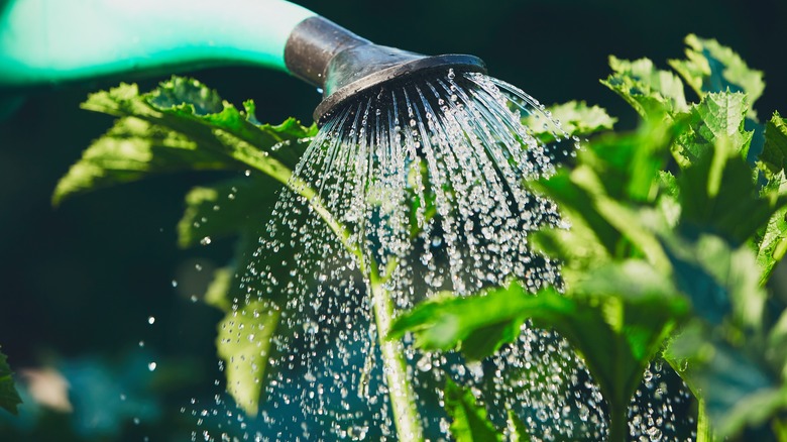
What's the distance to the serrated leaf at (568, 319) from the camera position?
approximately 59.4 centimetres
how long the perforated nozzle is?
approximately 10.0 centimetres
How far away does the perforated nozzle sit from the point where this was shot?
approximately 74.5 centimetres
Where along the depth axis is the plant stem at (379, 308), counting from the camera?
approximately 81.7 centimetres
